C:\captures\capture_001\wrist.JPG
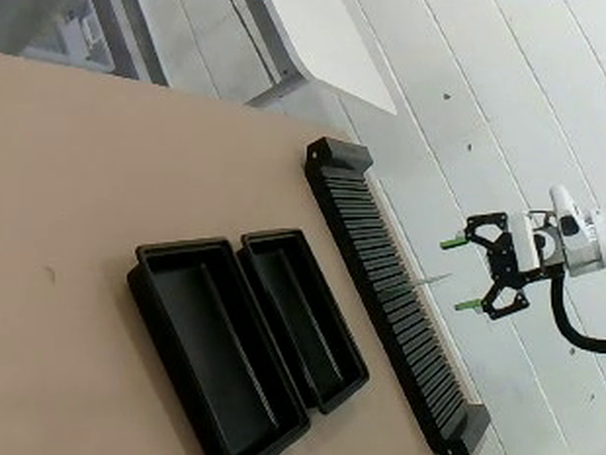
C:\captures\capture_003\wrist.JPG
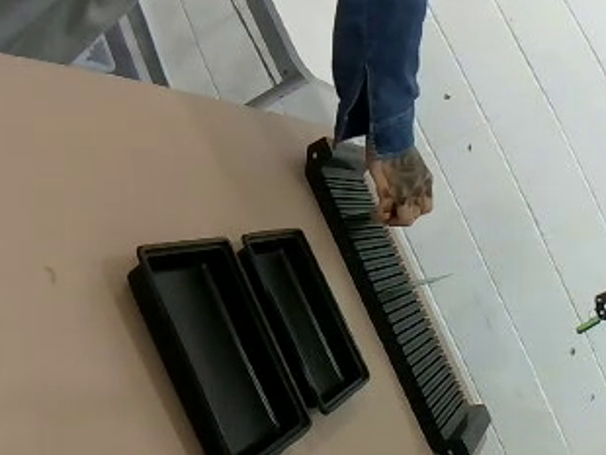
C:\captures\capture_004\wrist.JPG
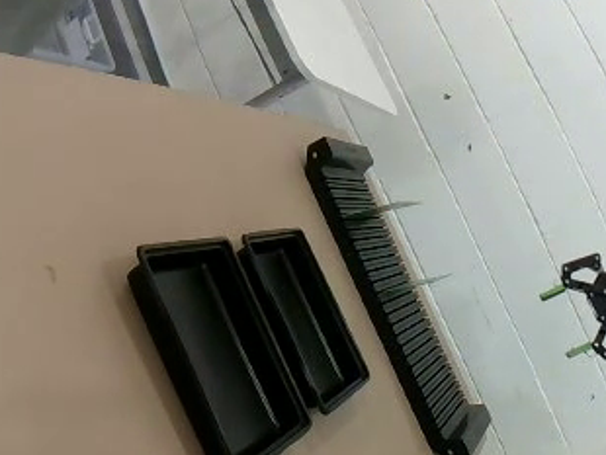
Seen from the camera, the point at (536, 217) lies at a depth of 200 centimetres.
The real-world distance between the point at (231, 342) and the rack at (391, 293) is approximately 42 centimetres.
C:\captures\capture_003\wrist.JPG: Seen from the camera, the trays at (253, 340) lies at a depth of 63 centimetres.
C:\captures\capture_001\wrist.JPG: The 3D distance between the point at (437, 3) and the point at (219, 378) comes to 183 centimetres.
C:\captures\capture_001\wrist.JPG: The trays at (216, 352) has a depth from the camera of 59 centimetres.
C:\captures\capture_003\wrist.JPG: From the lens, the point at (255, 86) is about 245 centimetres away.
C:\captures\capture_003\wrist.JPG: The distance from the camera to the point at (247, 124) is 88 centimetres.
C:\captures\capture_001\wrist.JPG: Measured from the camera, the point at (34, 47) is 194 centimetres away.
